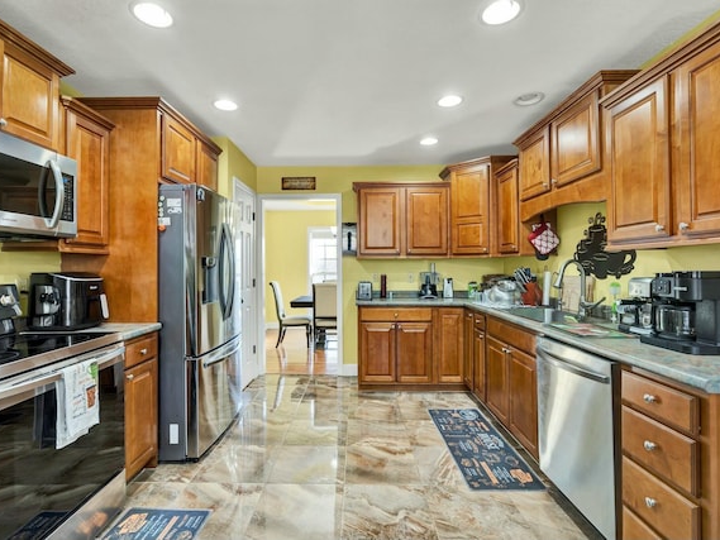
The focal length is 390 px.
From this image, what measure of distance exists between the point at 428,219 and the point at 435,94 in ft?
5.64

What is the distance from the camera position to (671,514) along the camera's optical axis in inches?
55.3

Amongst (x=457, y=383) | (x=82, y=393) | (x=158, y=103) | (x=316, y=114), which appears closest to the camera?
(x=82, y=393)

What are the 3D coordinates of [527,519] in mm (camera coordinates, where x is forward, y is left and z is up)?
(2006, -846, -1267)

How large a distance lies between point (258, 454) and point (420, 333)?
1.98 metres

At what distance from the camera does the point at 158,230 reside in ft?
8.17

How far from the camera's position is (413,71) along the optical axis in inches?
96.2

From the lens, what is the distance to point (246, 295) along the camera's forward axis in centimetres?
428

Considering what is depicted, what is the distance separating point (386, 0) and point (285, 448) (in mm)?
2759

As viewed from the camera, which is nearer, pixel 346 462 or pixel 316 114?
pixel 346 462

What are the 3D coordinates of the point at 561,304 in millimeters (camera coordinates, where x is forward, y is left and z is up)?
(3256, -1651, -280)

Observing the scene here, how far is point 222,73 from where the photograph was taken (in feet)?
7.95

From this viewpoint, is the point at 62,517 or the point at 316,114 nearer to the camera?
the point at 62,517

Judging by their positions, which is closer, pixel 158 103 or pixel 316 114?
pixel 158 103

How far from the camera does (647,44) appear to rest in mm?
2214

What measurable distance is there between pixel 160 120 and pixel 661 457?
3.16 m

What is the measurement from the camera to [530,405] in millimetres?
2519

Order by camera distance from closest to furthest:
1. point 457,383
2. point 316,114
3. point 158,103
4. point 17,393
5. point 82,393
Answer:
point 17,393
point 82,393
point 158,103
point 316,114
point 457,383

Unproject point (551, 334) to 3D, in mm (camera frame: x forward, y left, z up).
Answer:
(2239, -1079, -365)

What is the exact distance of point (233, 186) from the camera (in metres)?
3.79

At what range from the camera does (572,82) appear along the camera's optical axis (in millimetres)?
2618

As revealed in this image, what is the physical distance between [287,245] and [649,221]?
23.1ft

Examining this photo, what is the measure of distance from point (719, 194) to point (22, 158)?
2988 millimetres
